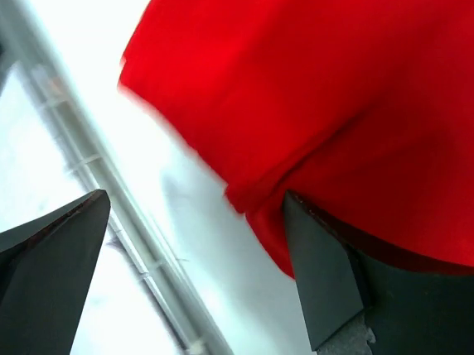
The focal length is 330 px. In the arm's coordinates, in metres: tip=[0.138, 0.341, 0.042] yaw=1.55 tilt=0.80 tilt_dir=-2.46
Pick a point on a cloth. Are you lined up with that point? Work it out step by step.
Cloth: pixel (314, 77)
Spot straight below the gripper: (226, 180)
Offset right in the picture ≈ 0.043 m
Offset up in the picture ≈ 0.054 m
Picture right, in the arm's axes = (cos(yaw), sin(yaw)) = (cos(1.55), sin(1.55)) = (0.021, 1.000)
Picture up, in the arm's axes = (-sin(yaw), cos(yaw)) = (-1.000, 0.021)
Move = offset right × picture right + offset up × picture up = 0.043 × (0.021, 1.000) + 0.054 × (-1.000, 0.021) = (-0.053, 0.044) m
New position = tip + move = (0.138, 0.341) + (-0.053, 0.044) = (0.085, 0.385) m
Length of the move = √((-0.053)² + 0.044²) = 0.069 m
Lined up (within 0.02 m)? 0.069 ≥ 0.02, so no
